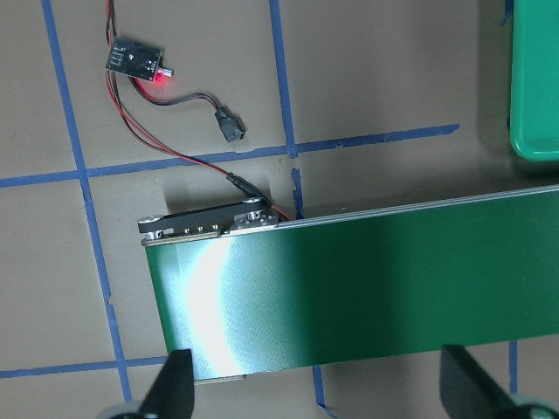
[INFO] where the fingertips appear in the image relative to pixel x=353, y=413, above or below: above
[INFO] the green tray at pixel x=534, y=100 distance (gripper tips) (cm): 41.9
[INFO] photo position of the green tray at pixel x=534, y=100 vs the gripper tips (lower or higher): higher
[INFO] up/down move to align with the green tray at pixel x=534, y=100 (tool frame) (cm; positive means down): -14.5
